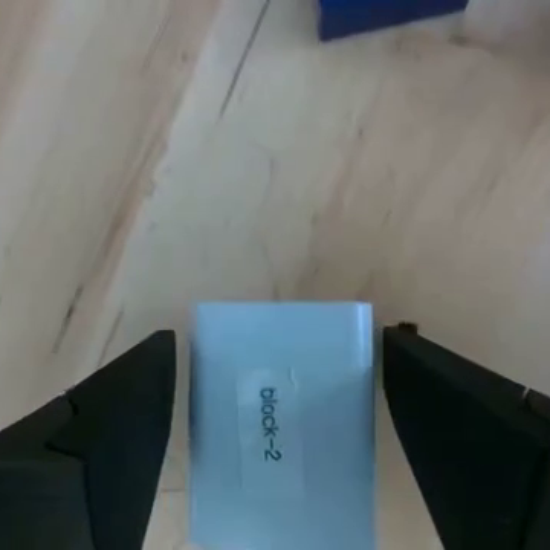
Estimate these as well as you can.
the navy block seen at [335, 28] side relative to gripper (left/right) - right
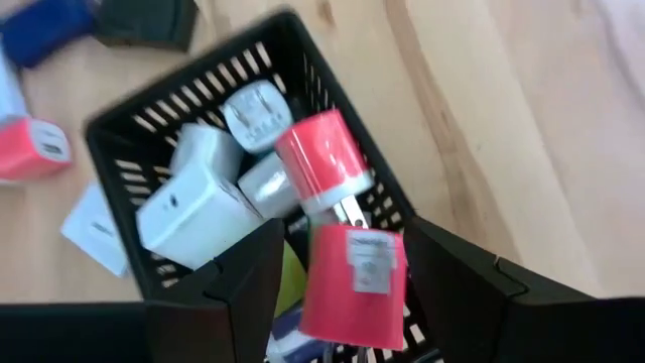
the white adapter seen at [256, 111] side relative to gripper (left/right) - left
